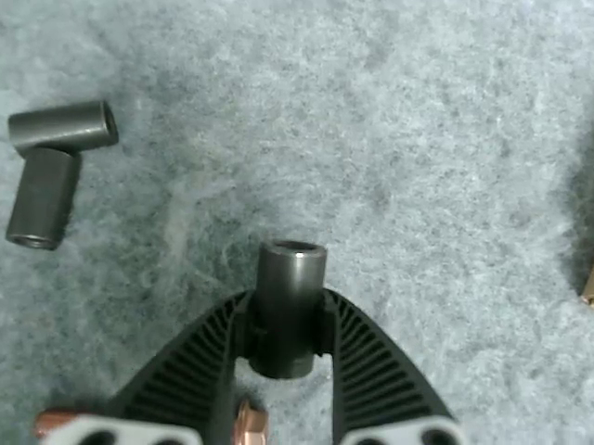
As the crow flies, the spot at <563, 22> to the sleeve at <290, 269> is 8 inches.
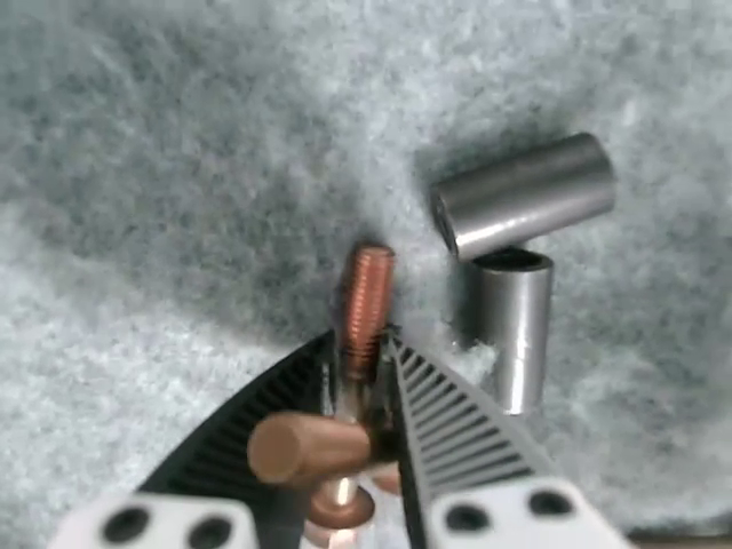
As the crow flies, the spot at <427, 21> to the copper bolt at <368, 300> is 2 inches.
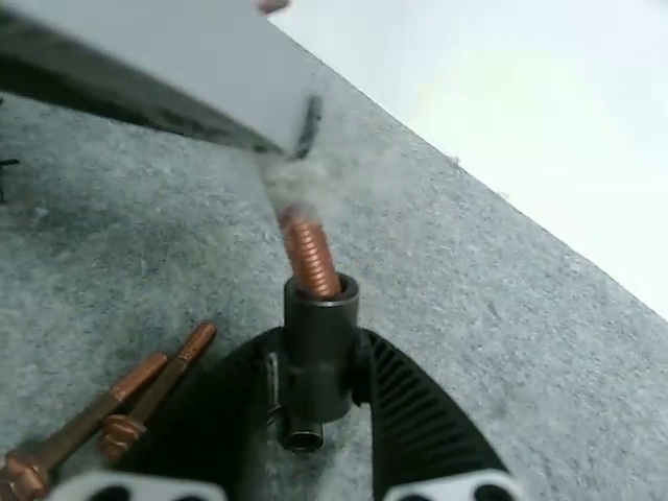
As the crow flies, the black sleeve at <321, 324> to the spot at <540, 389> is 9 inches.
